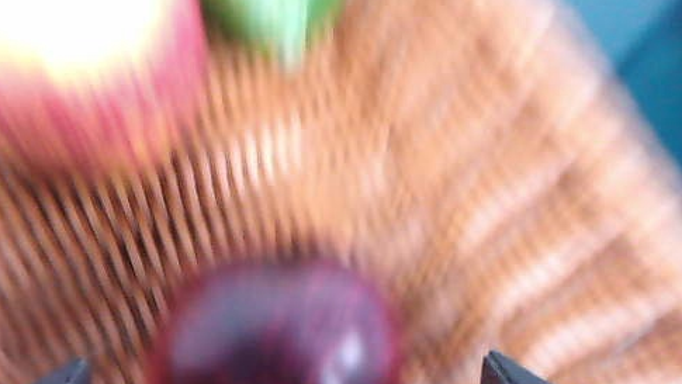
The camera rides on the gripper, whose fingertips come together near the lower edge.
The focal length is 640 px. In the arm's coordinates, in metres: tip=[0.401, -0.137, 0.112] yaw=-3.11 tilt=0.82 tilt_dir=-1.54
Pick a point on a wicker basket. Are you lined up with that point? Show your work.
Wicker basket: at (449, 149)
Where the gripper would land if it went straight down: (293, 381)
Offset right in the picture ≈ 0.047 m
Offset up in the picture ≈ 0.076 m
Picture right, in the arm's axes = (cos(yaw), sin(yaw)) = (cos(-3.11), sin(-3.11)) = (-1.000, -0.032)
Picture up, in the arm's axes = (-sin(yaw), cos(yaw)) = (0.032, -1.000)
Move = offset right × picture right + offset up × picture up = 0.047 × (-1.000, -0.032) + 0.076 × (0.032, -1.000) = (-0.045, -0.078) m
New position = tip + move = (0.401, -0.137) + (-0.045, -0.078) = (0.356, -0.215) m
Length of the move = √((-0.045)² + (-0.078)²) = 0.090 m
Lined up (within 0.02 m)? 0.090 ≥ 0.02, so no
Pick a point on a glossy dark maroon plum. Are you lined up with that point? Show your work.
Glossy dark maroon plum: at (273, 367)
Where the gripper would land if it went straight down: (293, 381)
Offset right in the picture ≈ -0.004 m
Offset up in the picture ≈ 0.003 m
Picture right, in the arm's axes = (cos(yaw), sin(yaw)) = (cos(-3.11), sin(-3.11)) = (-1.000, -0.032)
Picture up, in the arm's axes = (-sin(yaw), cos(yaw)) = (0.032, -1.000)
Move = offset right × picture right + offset up × picture up = -0.004 × (-1.000, -0.032) + 0.003 × (0.032, -1.000) = (0.004, -0.003) m
New position = tip + move = (0.401, -0.137) + (0.004, -0.003) = (0.405, -0.140) m
Length of the move = √(0.004² + (-0.003)²) = 0.005 m
Lined up (within 0.02 m)? 0.005 < 0.02, so yes
